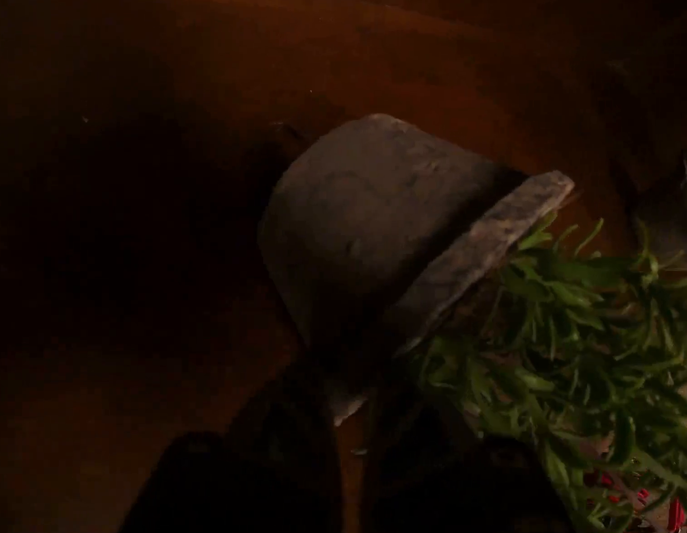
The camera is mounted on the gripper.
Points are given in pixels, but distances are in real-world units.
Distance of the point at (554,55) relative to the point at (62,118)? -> About 38.7 cm apart.
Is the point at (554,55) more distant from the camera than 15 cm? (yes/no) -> Yes.
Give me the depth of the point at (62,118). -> 14.3 cm.
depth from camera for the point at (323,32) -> The depth is 22.3 cm.
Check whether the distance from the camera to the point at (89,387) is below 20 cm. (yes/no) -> Yes.
